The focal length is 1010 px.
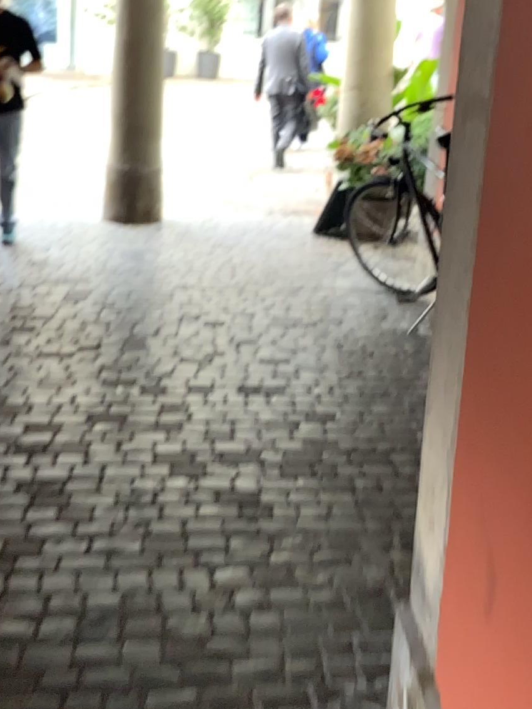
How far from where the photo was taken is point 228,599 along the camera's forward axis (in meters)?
2.54

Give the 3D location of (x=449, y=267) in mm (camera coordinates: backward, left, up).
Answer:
(-1772, -321, 154)

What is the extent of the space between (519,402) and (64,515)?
183cm

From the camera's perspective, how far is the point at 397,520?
2.97 m

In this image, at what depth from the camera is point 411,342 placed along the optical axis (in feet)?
15.1

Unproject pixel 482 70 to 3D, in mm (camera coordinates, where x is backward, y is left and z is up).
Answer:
(-1562, -342, 448)

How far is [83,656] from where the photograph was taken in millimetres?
2261

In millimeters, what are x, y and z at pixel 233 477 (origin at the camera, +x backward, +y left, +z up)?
(-3198, 102, -382)

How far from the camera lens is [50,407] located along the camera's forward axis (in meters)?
3.63

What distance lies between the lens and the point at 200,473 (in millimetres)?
3214

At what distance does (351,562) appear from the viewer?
2.74m

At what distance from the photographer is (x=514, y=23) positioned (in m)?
1.35

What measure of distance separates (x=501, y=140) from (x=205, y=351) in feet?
9.88

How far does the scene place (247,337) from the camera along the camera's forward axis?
453 centimetres
